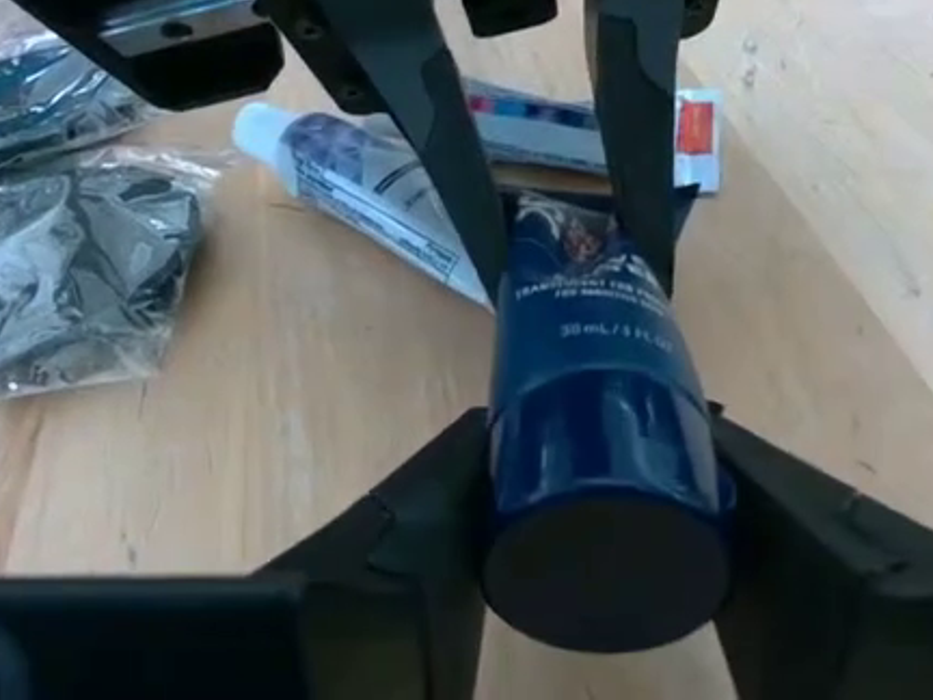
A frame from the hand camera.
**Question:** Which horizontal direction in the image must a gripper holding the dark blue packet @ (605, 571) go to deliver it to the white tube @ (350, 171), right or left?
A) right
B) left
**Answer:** B) left

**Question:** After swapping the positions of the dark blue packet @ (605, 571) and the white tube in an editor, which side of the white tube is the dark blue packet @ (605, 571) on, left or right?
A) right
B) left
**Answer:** B) left

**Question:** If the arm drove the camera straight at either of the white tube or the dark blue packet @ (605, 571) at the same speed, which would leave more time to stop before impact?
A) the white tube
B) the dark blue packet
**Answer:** A) the white tube

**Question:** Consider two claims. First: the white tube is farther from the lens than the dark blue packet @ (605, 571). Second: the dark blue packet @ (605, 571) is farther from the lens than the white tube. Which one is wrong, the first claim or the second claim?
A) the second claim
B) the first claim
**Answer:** A) the second claim

